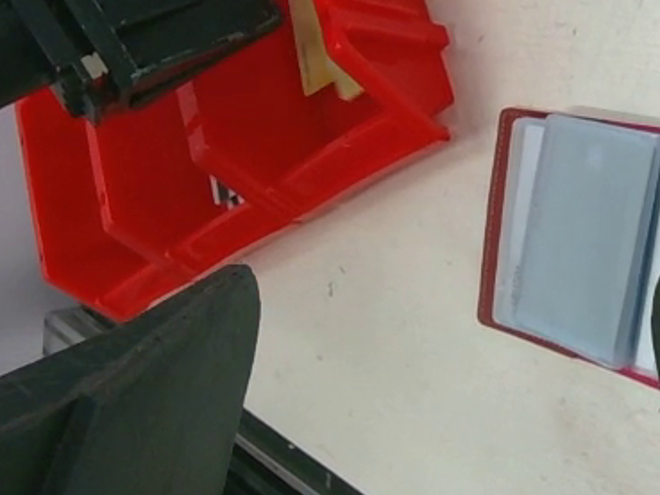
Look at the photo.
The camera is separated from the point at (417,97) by 0.36 m.
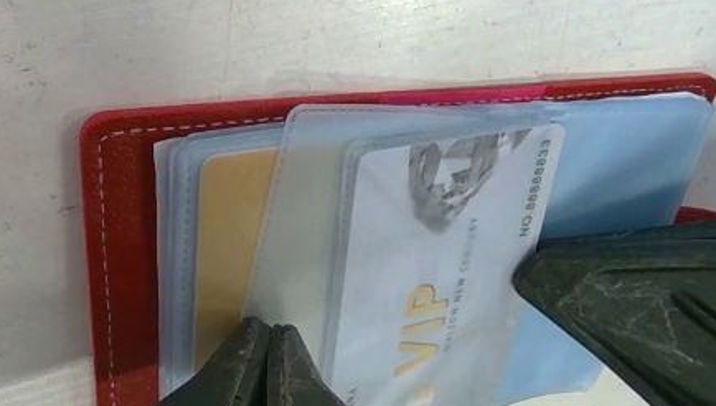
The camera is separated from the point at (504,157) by 0.16 m.
